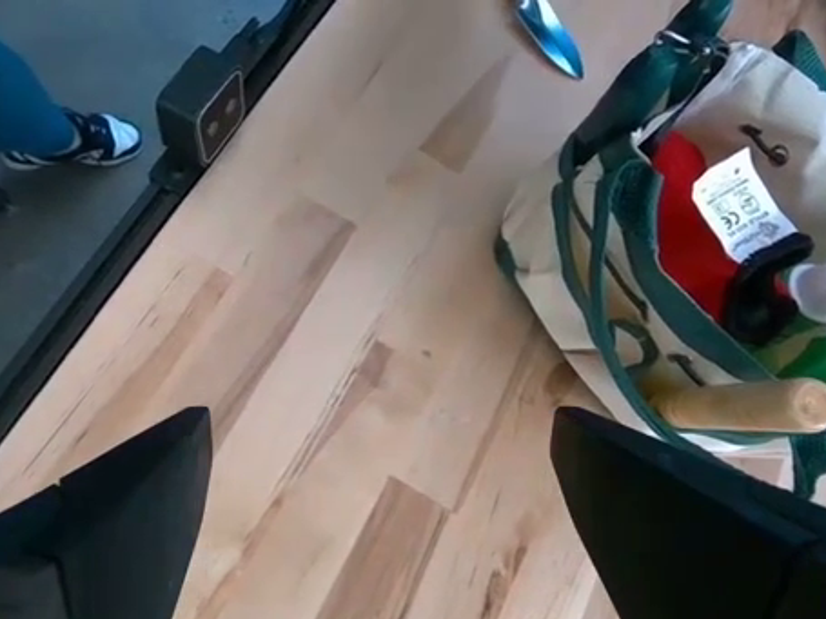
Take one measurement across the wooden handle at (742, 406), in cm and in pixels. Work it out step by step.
Real size ≈ 1.7 cm
Endpoints: (742, 383), (742, 431)
Size in pixels = 431 - 383 = 48 px
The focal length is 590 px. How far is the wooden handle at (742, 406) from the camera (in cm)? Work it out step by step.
Depth = focal length * real size / size in pixels = 590 * 1.7 / 48 = 20.9 cm
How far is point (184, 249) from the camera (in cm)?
34.2
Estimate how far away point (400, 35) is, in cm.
40.7
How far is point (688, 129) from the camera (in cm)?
30.6
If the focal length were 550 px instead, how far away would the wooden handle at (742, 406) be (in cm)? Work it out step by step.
Depth = focal length * real size / size in pixels = 550 * 1.7 / 48 = 19.5 cm
